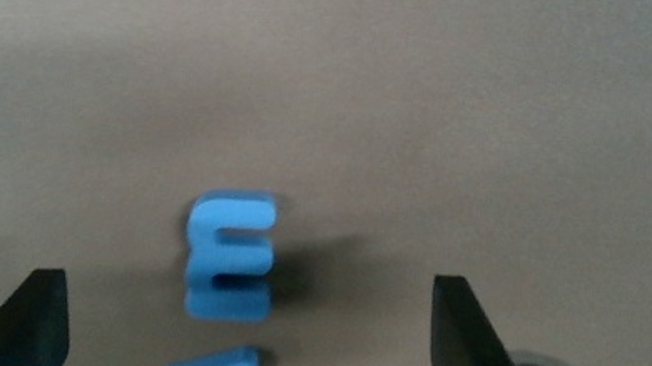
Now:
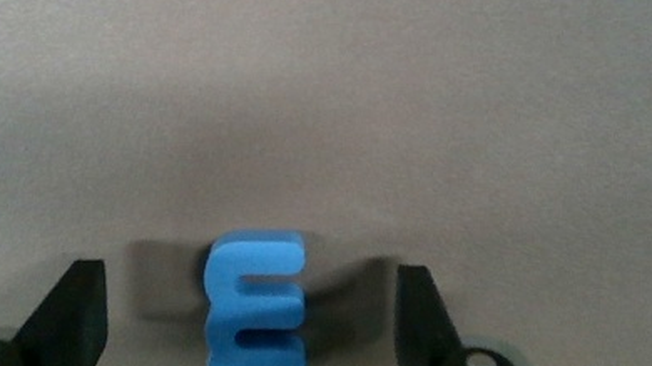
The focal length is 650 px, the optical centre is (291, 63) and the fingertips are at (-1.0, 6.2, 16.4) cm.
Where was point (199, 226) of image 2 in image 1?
[184, 184]
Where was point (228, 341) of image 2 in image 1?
[204, 283]
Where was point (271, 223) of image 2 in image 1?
[247, 184]
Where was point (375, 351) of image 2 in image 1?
[329, 296]
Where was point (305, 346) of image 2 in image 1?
[270, 290]
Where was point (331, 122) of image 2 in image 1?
[308, 102]
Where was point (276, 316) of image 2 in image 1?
[248, 264]
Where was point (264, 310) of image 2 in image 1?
[238, 259]
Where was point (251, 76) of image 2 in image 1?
[239, 58]
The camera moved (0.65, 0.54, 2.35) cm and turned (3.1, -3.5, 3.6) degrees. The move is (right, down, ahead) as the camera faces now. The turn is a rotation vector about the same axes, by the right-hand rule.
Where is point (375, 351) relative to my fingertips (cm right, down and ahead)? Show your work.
Match in image 1: (329, 296)
Lens distortion: small, but the point shifts too little to triangulate reliably
Depth by eye ≈ 16.3 cm
Right of the camera = (x - centre x) · depth / focal length = (375 - 291) · 16.3 / 650 = 2.1 cm
Down from the camera = (y - centre y) · depth / focal length = (351 - 63) · 16.3 / 650 = 7.2 cm
From the fingertips = (right, down, depth) - fingertips = (2.1, 7.2, 16.3) - (-1.0, 6.2, 16.4) = (3.1, 1.0, -0.1) cm
Would closing now pinch that exact spot? maybe
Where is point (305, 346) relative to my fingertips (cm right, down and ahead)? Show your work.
Match in image 1: (270, 290)
Lens distortion: small
Without the rotation = (270, 290) rotated by (-3.1, 3.5, -3.6) degrees = (325, 330)
Disparity in x = 325 - 305 = 20 px
Pixels from centre = 325 - 291 = 34 px
Depth = (focal length · move right - pixels from centre · move ahead) / disparity = (650 · 0.65 - 34 · 2.35) / 20 = (422.5 - 79.9) / 20 = 342.6 / 20 = 17.1 cm
Right of the camera = (x - centre x) · depth / focal length = (305 - 291) · 17.1 / 650 = 0.4 cm
Down from the camera = (y - centre y) · depth / focal length = (346 - 63) · 17.1 / 650 = 7.4 cm
From the fingertips = (right, down, depth) - fingertips = (0.4, 7.4, 17.1) - (-1.0, 6.2, 16.4) = (1.4, 1.2, 0.7) cm
Would closing now pinch that exact spot? maybe
